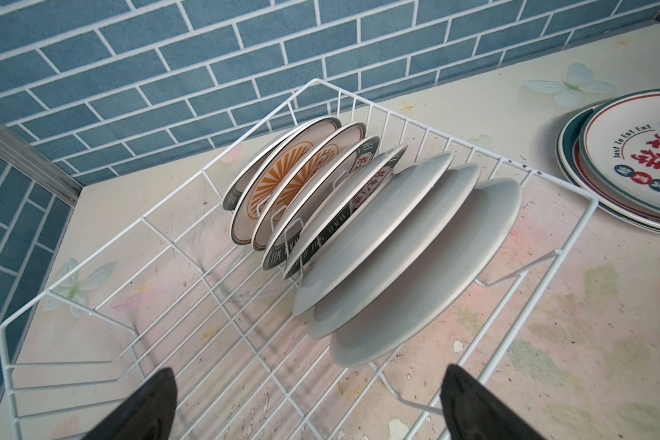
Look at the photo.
The gripper-frame move from the fingertips to the top plate seen at 315,130 is 1 cm to the right, 4 cm up and 21 cm forward.
The straight-line distance between the gripper tips and the dish rack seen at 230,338 is 27 cm.
